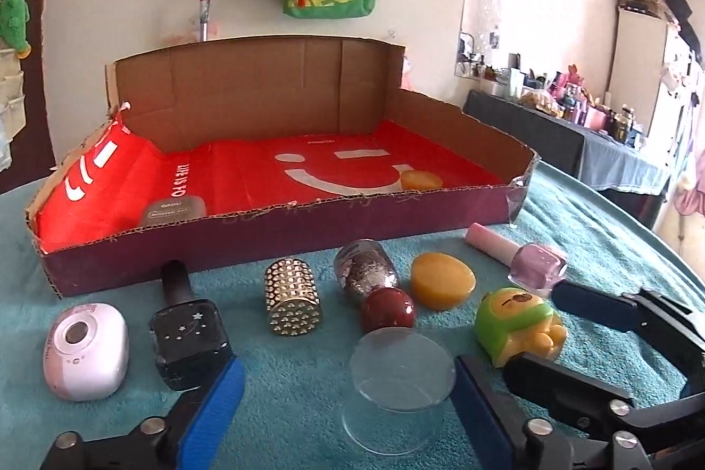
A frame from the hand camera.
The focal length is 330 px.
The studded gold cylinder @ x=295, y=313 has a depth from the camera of 15 centimetres.
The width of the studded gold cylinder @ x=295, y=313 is 2 centimetres.
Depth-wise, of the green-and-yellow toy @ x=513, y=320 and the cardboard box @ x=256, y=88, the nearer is the green-and-yellow toy.
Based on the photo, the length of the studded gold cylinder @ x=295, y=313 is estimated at 4 centimetres.
